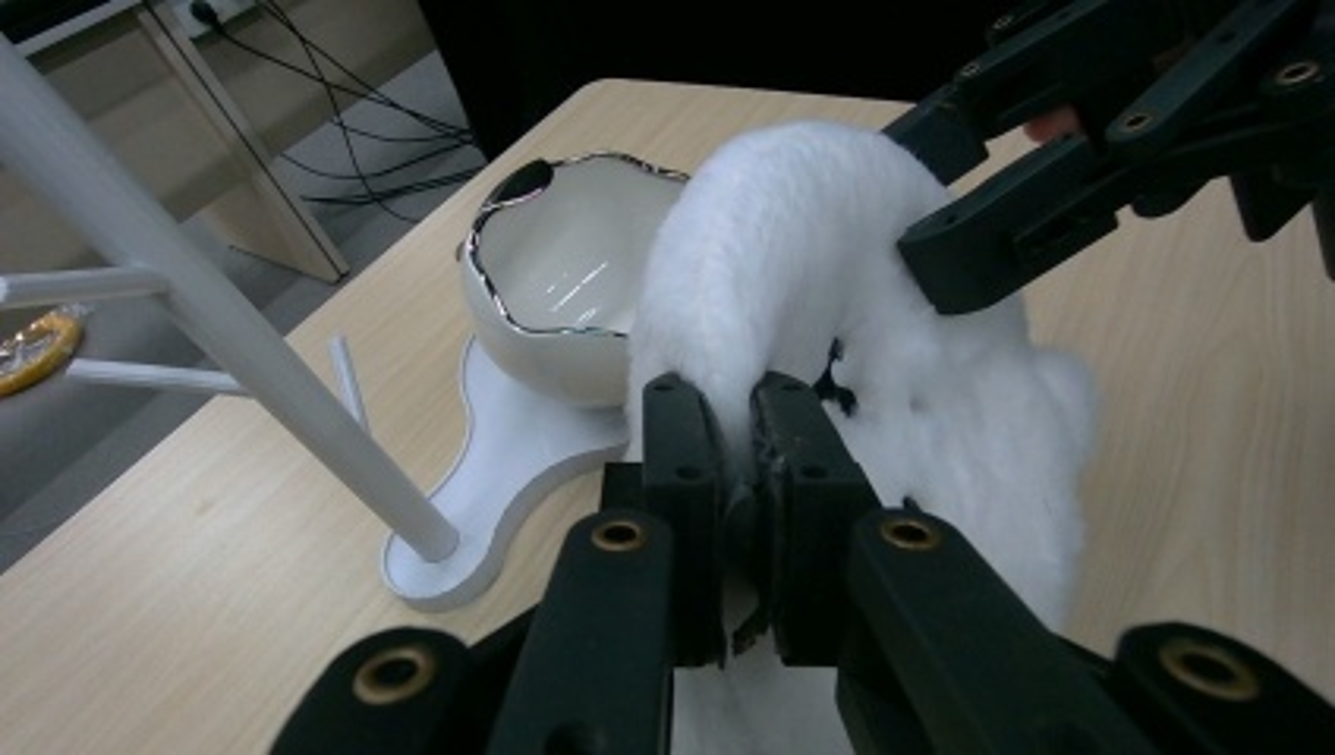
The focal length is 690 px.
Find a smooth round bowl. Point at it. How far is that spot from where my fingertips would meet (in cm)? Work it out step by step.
Where the fingertips would meet: pixel (725, 423), depth ≈ 11.4 cm
Smooth round bowl: pixel (599, 199), depth ≈ 33.0 cm
Forward = object depth - fingertip depth = 33.0 - 11.4 = 21.6 cm
Right of the fingertips ≈ -4.2 cm
Down from the fingertips ≈ -9.3 cm
Straight-line distance = sqrt(forward^2 + right^2 + down^2) = sqrt(21.6^2 + (-4.2)^2 + (-9.3)^2) = 23.9 cm
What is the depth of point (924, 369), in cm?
16.3
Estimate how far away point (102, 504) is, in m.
0.41
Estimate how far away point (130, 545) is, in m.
0.39
